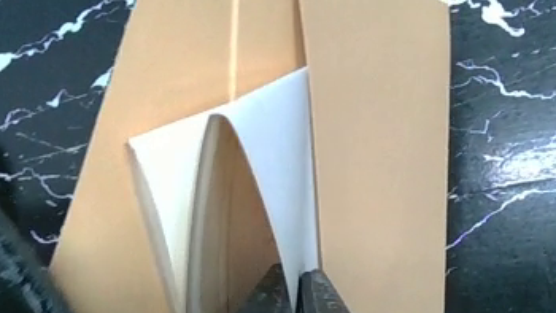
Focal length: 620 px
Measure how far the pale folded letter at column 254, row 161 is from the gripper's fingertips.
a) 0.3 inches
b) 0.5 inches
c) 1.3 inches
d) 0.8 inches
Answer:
c
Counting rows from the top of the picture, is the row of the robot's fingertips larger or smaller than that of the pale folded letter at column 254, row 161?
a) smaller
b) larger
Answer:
b
